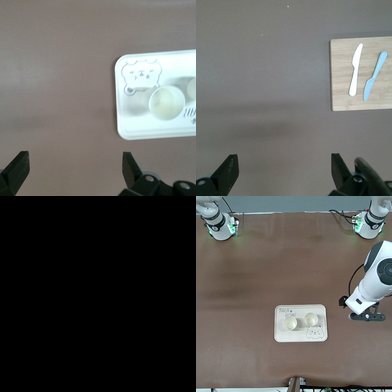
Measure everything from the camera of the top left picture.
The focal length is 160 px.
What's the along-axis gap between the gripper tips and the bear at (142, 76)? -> Around 25.4 centimeters
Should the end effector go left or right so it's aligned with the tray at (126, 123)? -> Right
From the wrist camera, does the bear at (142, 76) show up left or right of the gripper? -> Right
